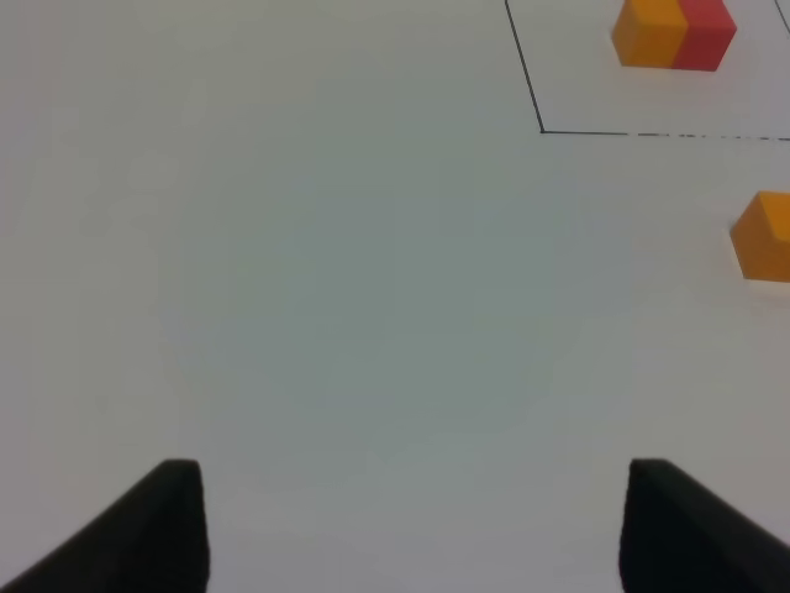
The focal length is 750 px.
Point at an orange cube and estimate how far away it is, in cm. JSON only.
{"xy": [765, 234], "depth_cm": 45.3}
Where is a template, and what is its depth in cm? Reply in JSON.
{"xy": [593, 93], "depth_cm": 56.3}
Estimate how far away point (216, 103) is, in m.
0.509
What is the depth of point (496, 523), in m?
0.351
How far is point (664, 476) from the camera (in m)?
0.112
